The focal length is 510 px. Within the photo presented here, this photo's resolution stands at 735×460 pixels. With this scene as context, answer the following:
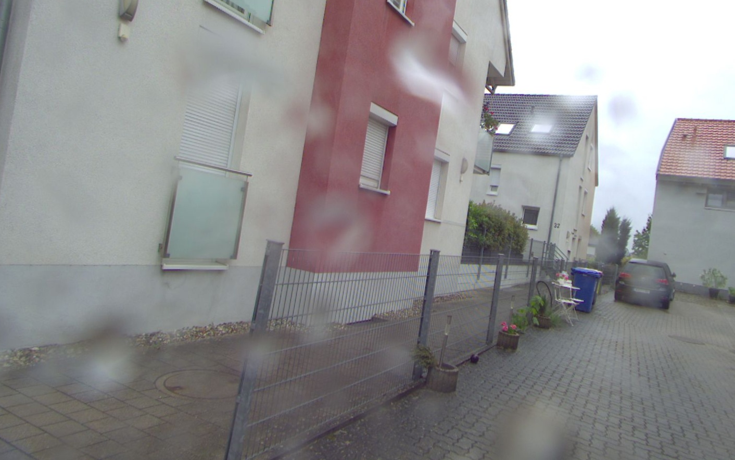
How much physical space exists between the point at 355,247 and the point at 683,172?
24.0 m

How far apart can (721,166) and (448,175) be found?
20898 millimetres

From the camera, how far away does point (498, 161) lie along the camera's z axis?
1019 inches

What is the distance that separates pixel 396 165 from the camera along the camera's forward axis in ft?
28.7

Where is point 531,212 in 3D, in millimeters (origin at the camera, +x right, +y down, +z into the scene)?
(8852, -875, 27020)

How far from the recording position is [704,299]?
21.3 meters

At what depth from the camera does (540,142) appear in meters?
25.4

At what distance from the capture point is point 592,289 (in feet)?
42.0

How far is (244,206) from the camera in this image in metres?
6.47

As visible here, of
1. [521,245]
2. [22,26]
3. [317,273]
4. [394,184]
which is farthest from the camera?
[521,245]

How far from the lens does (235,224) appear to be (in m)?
6.55

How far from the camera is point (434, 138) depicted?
985 cm

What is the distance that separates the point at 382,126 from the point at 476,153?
5460 mm

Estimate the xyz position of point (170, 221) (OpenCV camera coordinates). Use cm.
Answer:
(-207, -10, 564)

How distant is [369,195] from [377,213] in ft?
1.33

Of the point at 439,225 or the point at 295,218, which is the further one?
the point at 439,225

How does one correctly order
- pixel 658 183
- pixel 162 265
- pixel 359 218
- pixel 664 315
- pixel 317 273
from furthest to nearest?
1. pixel 658 183
2. pixel 664 315
3. pixel 359 218
4. pixel 317 273
5. pixel 162 265

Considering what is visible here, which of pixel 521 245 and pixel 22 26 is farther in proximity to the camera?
pixel 521 245

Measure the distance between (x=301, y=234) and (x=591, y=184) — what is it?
91.8 feet

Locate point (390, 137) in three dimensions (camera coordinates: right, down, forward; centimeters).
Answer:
(40, -151, 865)

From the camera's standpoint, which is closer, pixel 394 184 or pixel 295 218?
pixel 295 218

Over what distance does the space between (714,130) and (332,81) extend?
96.8 ft

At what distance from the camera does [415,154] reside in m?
9.26
